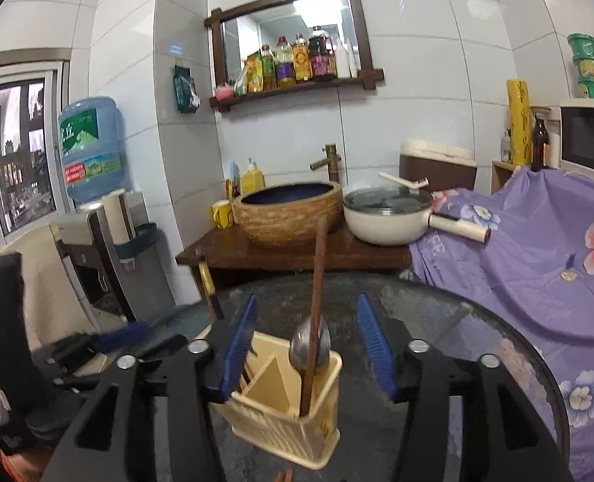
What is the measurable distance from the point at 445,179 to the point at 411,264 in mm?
347

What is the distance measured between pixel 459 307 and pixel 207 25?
1.51 meters

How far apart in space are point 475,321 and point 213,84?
4.400 ft

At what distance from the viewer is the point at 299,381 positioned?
9.05 inches

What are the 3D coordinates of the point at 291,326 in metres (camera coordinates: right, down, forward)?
(-0.012, 0.165, 0.472)

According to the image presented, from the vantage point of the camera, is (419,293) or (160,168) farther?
(160,168)

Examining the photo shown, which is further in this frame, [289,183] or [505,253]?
[289,183]

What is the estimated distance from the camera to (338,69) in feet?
2.68

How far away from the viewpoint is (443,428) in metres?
0.04

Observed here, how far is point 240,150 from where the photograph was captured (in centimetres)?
113.8

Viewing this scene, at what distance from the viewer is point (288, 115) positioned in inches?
40.26

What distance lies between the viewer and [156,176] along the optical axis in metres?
0.83

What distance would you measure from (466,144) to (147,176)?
1335 millimetres

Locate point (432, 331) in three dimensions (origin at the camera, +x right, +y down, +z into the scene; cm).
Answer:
(23.7, 16.4, 38.5)

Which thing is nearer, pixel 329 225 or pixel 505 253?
pixel 505 253

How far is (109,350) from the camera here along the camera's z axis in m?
0.15

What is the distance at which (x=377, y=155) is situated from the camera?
1003mm

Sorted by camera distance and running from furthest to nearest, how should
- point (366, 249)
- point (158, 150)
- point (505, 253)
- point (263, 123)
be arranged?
point (263, 123)
point (158, 150)
point (366, 249)
point (505, 253)

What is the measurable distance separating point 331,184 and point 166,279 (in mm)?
821

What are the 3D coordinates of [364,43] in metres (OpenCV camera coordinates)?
(0.271, -0.811, 0.786)

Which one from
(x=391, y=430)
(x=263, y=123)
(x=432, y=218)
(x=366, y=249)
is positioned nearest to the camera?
(x=391, y=430)

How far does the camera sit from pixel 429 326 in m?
0.40

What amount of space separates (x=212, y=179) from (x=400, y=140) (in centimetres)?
85.7
